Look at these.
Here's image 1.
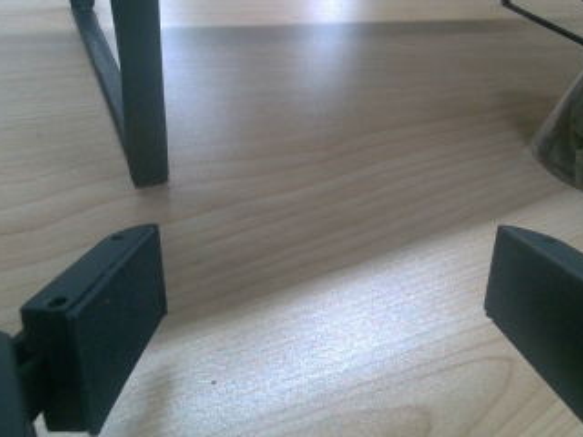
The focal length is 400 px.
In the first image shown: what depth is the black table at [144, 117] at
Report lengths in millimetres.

138

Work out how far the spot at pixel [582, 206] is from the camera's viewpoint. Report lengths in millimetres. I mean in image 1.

204

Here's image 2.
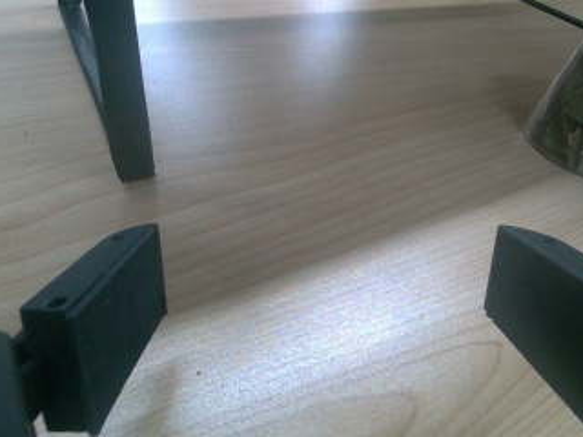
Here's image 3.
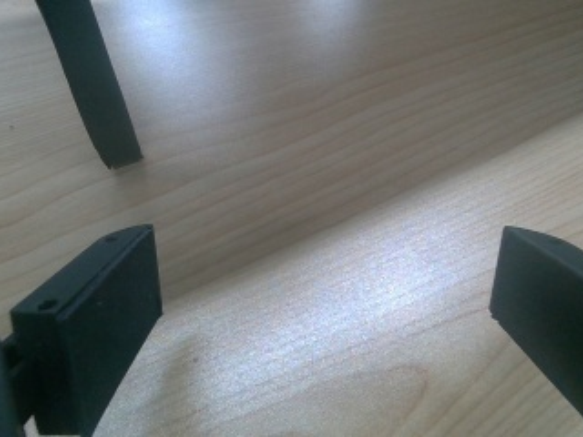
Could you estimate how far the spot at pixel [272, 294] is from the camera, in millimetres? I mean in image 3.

127

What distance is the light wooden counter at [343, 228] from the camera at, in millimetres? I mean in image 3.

144

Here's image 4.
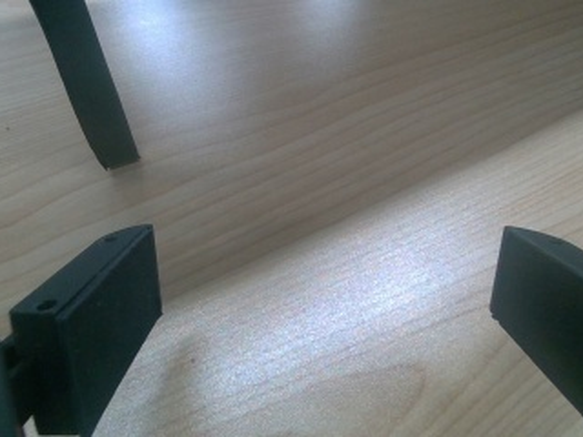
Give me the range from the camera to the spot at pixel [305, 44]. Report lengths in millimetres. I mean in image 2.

278

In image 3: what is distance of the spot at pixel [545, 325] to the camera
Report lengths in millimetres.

78

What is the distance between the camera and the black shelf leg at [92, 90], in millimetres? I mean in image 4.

128

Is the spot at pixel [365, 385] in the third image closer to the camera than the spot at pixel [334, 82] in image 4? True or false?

true

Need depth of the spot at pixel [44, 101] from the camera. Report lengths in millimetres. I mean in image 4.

185

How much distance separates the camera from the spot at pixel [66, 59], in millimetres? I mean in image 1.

224

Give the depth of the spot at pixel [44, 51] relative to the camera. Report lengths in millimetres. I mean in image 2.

225

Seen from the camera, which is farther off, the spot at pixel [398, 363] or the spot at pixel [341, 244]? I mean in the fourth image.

spot at pixel [341, 244]

